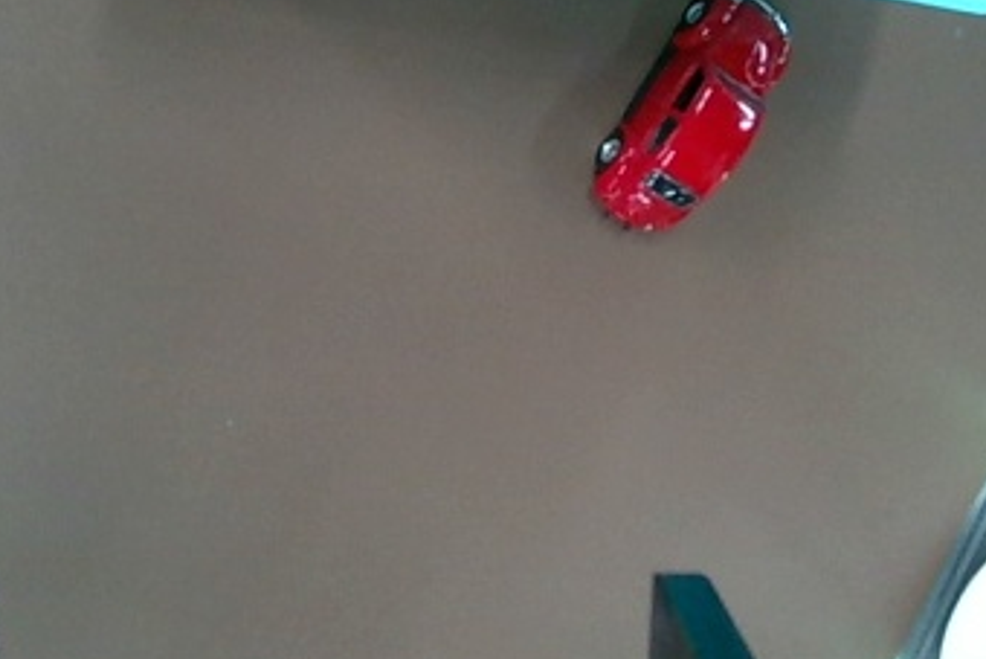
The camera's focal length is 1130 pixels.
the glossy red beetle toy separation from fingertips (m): 0.317
